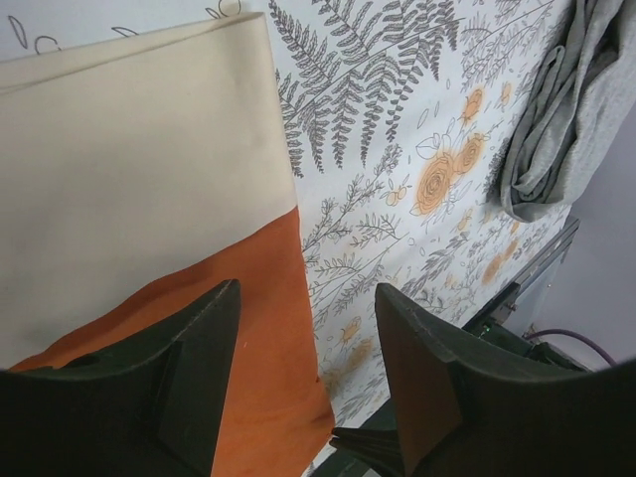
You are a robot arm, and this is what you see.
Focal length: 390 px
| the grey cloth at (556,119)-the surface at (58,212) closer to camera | the surface at (58,212) |
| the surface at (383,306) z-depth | 13.3 cm |
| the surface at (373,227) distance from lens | 23.9 cm |
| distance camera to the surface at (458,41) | 21.5 cm |
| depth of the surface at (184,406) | 8.6 cm |
